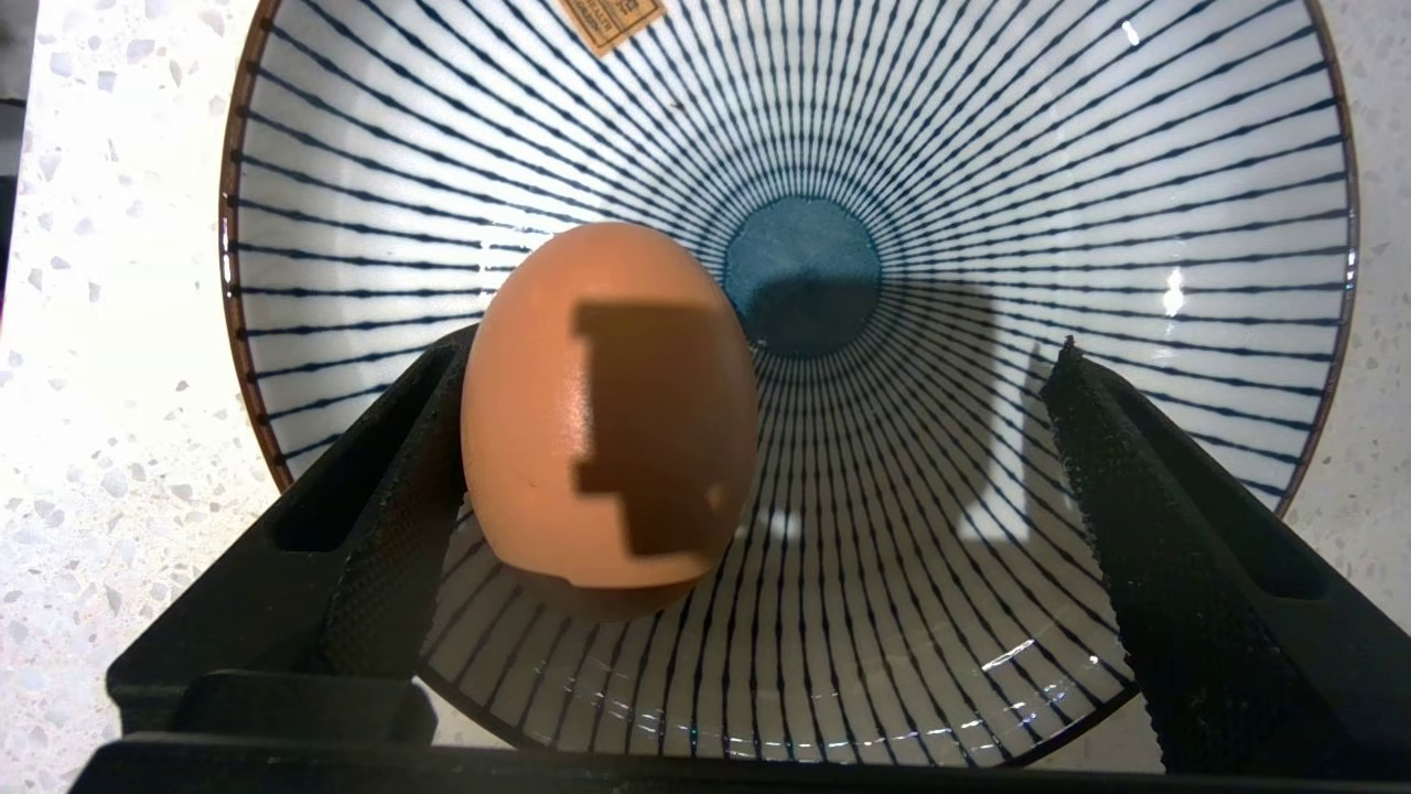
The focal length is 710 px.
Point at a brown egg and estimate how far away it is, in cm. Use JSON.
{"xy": [609, 408], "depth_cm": 8.6}
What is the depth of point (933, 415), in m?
0.138
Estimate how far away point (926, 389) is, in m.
0.137
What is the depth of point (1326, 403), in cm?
12.1
